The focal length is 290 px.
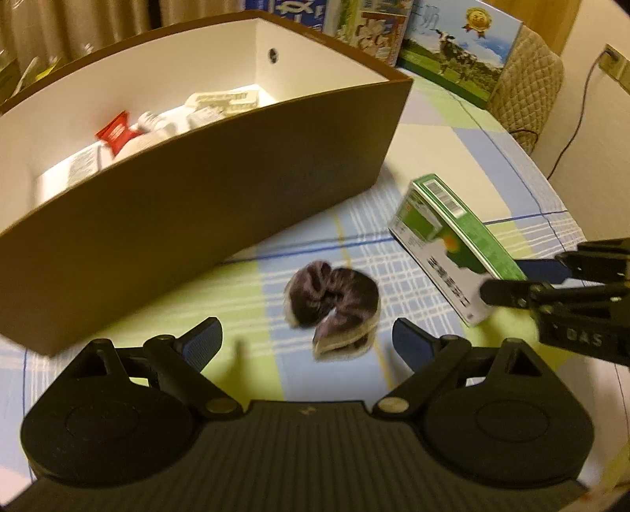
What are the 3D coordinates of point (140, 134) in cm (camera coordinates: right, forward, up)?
(-18.3, 26.6, 12.7)

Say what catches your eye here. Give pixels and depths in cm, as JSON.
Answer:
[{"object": "dark scrunchie", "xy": [332, 308], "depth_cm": 18.0}, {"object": "brown box", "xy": [197, 204], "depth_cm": 15.4}, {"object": "red packet", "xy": [115, 132], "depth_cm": 25.5}]

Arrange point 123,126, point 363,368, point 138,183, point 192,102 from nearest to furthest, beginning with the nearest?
point 138,183, point 363,368, point 123,126, point 192,102

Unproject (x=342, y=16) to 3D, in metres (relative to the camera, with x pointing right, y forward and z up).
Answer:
(0.050, 0.327, 0.341)

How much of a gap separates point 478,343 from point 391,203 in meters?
0.15

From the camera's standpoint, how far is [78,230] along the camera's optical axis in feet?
0.36

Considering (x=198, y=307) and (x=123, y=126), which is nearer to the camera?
(x=198, y=307)

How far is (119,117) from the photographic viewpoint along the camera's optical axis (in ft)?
0.86

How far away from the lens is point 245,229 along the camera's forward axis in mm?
205

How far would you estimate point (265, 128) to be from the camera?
142 millimetres

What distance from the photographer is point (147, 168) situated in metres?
0.11

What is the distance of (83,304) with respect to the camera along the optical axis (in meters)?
0.14

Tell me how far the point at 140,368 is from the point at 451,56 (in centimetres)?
60.0

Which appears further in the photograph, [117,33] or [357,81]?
[117,33]

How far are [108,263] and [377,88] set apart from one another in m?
0.20

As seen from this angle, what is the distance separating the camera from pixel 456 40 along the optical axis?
373 mm

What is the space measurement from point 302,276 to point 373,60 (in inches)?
7.17

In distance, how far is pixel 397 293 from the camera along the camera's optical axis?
0.22 metres
